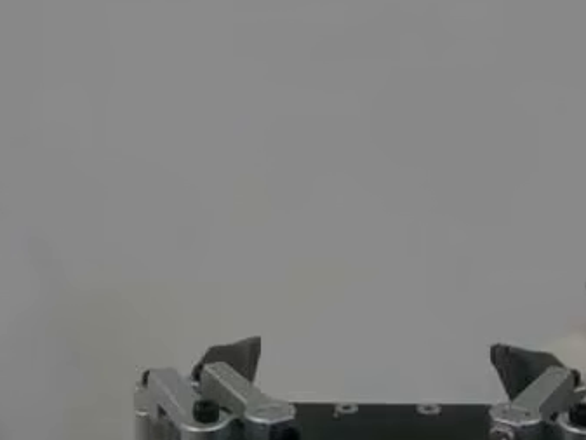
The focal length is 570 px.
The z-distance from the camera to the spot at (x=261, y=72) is 24.6 in.
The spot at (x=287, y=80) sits 24.5 in from the camera.
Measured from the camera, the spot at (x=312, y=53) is 24.3 in away.
